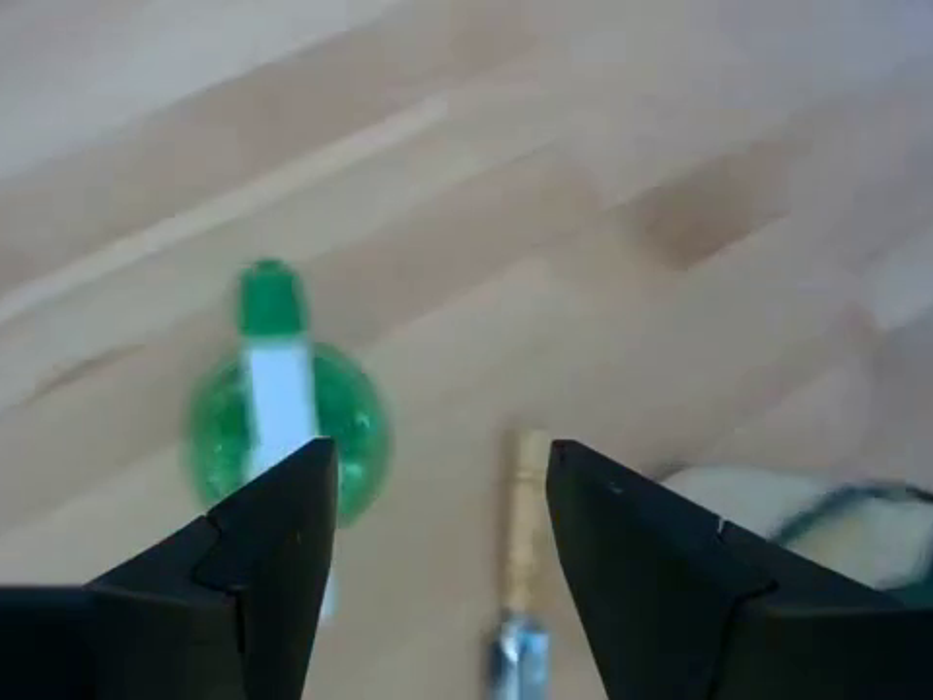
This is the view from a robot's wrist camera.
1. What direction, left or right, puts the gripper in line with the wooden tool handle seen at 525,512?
The wooden tool handle seen at 525,512? right.
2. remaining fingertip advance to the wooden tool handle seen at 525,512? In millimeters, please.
Close to 179 millimeters.
